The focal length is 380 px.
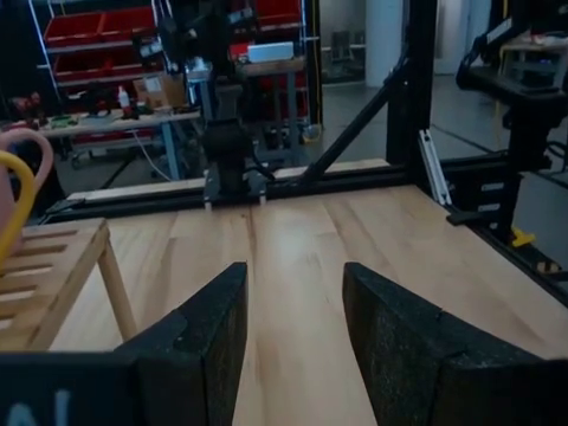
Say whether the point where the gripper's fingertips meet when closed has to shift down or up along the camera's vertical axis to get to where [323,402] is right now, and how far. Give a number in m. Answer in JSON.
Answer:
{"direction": "down", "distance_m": 0.146}

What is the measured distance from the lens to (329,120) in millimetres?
4306

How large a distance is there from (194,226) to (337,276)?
0.960 ft

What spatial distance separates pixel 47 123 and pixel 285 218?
9.497 feet

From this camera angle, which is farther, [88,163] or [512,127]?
[88,163]

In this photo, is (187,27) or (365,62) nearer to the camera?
(187,27)

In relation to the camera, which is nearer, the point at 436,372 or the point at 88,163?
the point at 436,372

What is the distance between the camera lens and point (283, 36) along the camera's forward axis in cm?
352.8

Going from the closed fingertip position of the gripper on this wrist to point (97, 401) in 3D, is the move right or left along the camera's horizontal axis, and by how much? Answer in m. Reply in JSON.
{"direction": "left", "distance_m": 0.022}

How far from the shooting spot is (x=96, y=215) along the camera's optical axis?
0.74 m

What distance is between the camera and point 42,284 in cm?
22.7

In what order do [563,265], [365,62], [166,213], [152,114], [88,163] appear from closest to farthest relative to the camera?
[166,213]
[563,265]
[152,114]
[88,163]
[365,62]

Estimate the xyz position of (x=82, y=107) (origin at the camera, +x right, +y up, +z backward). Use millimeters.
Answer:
(-1739, 913, -3217)

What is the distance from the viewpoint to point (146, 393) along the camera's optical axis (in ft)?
0.12

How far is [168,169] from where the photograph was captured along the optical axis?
3.45 m

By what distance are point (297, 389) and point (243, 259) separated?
0.24 m

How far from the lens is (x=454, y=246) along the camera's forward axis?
1.825ft

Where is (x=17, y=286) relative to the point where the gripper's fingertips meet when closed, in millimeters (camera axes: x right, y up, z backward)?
(-169, -25, -116)

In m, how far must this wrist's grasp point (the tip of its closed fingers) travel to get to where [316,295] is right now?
0.38

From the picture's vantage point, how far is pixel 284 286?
1.627 feet

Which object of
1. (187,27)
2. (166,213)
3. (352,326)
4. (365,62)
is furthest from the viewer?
(365,62)

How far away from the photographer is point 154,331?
65 mm

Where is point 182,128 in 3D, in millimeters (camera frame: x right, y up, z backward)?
(-853, 711, -3191)

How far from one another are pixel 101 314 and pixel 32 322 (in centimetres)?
29.5

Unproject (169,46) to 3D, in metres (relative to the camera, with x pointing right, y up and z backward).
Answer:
(-0.158, 0.229, -0.521)

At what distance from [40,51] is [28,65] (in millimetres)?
198

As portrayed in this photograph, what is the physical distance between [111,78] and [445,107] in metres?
3.64
